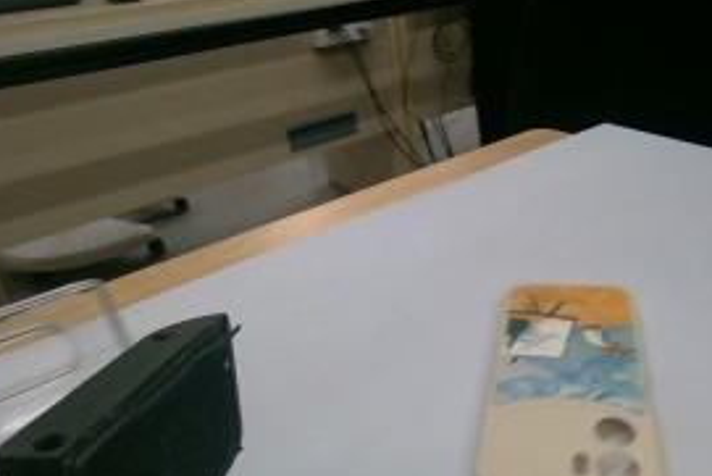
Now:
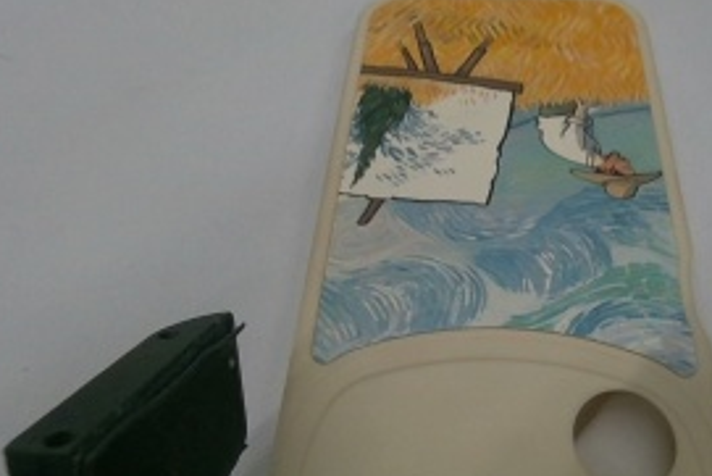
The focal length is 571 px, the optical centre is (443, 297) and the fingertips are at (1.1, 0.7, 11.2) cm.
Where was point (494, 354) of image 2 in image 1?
[563, 404]
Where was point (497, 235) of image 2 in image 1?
[566, 368]
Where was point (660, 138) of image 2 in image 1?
[636, 338]
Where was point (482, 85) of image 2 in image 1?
[560, 318]
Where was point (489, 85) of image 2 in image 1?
[563, 318]
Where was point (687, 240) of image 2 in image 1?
[645, 373]
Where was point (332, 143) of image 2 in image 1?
[496, 338]
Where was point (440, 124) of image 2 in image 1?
[542, 331]
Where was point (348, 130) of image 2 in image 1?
[504, 332]
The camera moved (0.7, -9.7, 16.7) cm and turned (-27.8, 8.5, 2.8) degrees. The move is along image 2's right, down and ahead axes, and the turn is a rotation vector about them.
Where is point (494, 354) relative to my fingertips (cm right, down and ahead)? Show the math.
Same point in image 1: (563, 404)
Lens distortion: small
Corrected for the turn = (563, 404) rotated by (27.8, -8.5, -2.8) degrees = (475, 117)
Parallax in y = 117 - 354 = -237 px
Pixels from centre = 117 - 297 = -180 px
Depth = (focal length * move down - pixels from centre * move ahead) / parallax = (571 * (-9.7) - (-180) * 16.7) / (-237) = (-5538.7 - (-3006)) / (-237) = -2532.7 / (-237) = 10.7 cm
Right of the camera = (x - centre x) * depth / focal length = (494 - 443) * 10.7 / 571 = 1.0 cm
Down from the camera = (y - centre y) * depth / focal length = (354 - 297) * 10.7 / 571 = 1.1 cm
From the fingertips = (right, down, depth) - fingertips = (1.0, 1.1, 10.7) - (1.1, 0.7, 11.2) = (-0.1, 0.4, -0.5) cm
If I closed now, would that point be between the fingertips? yes
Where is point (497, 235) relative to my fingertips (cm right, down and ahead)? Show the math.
Same point in image 1: (566, 368)
Lens distortion: small
Corrected for the turn = (566, 368) rotated by (27.8, -8.5, -2.8) degrees = (479, 78)
Parallax in y = 78 - 235 = -157 px
Pixels from centre = 78 - 297 = -219 px
Depth = (focal length * move down - pixels from centre * move ahead) / parallax = (571 * (-9.7) - (-219) * 16.7) / (-157) = (-5538.7 - (-3657.3)) / (-157) = -1881.4 / (-157) = 12.0 cm
Right of the camera = (x - centre x) * depth / focal length = (497 - 443) * 12.0 / 571 = 1.1 cm
Down from the camera = (y - centre y) * depth / focal length = (235 - 297) * 12.0 / 571 = -1.3 cm
From the fingertips = (right, down, depth) - fingertips = (1.1, -1.3, 12.0) - (1.1, 0.7, 11.2) = (0.0, -2.0, 0.8) cm
If I closed now, would that point be between the fingertips? maybe
